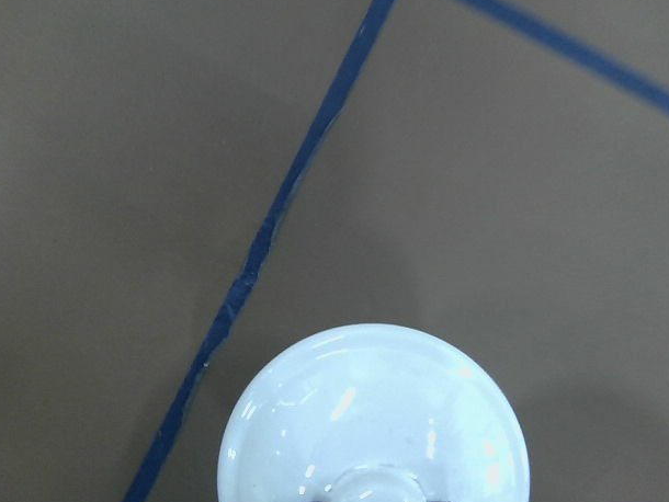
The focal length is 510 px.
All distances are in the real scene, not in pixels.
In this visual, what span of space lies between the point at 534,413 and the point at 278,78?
0.676 feet

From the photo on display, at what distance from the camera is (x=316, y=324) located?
0.247 m

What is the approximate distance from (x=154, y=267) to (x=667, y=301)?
0.828 ft

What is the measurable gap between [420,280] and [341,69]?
0.108m

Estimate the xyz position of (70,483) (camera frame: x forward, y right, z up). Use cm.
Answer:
(24.7, -12.8, -11.4)

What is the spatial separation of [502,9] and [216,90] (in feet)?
0.467

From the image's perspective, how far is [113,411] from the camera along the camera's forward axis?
247 millimetres

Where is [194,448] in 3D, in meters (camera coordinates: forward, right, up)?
(0.248, -0.068, -0.097)

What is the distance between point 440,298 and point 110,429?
172 millimetres

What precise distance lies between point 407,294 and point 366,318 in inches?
0.91

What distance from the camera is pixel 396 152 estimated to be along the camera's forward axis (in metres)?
0.246

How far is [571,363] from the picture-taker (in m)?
0.249

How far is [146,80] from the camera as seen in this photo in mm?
244

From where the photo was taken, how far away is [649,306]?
24.9 centimetres

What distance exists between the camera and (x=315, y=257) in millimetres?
247

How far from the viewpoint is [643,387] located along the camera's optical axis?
0.250 m

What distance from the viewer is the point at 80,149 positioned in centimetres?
24.5

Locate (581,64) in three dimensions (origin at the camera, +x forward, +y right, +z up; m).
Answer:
(0.245, 0.120, 0.090)
